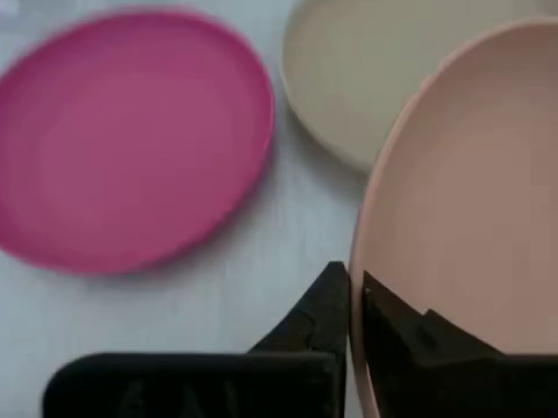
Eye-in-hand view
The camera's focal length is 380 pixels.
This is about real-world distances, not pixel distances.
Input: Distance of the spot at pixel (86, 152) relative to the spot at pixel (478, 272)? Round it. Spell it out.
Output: twenty-five centimetres
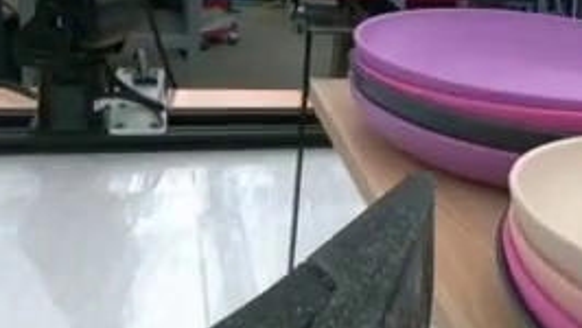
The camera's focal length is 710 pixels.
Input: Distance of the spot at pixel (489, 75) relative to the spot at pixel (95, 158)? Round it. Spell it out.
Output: forty centimetres
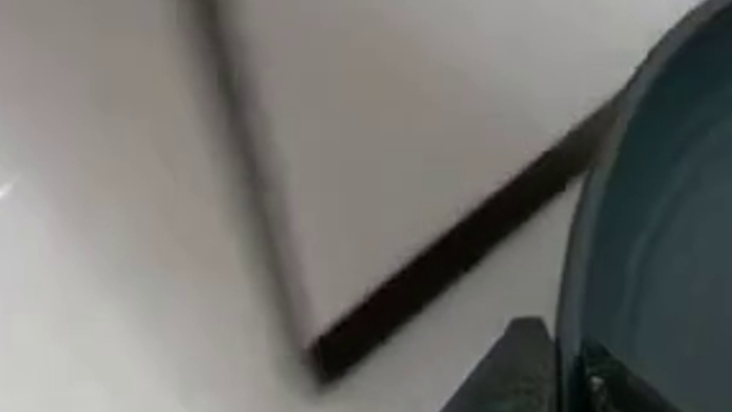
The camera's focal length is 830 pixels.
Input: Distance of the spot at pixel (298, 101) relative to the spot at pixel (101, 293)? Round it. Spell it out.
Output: seven centimetres
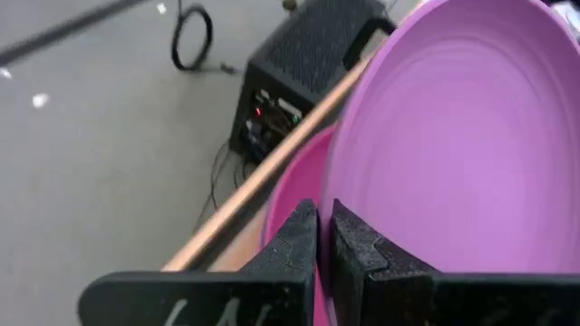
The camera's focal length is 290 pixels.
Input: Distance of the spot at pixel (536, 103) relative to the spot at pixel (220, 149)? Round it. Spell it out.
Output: one hundred fourteen centimetres
